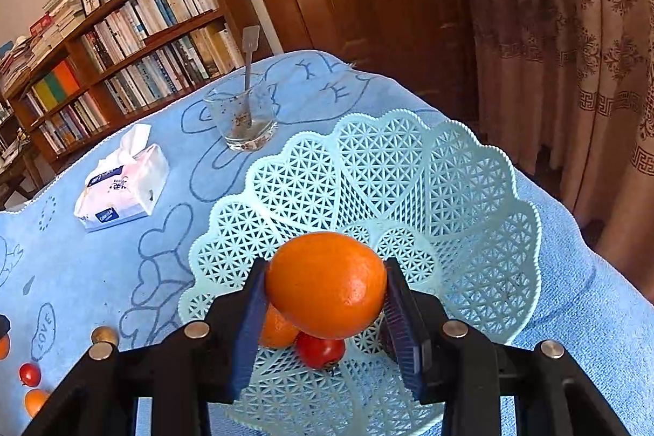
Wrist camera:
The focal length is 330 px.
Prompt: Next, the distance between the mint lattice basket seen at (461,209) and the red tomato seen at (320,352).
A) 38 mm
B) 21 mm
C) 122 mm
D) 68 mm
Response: C)

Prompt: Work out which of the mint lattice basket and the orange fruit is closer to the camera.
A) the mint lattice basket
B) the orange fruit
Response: B)

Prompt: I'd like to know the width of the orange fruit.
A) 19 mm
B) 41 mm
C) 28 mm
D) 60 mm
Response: B)

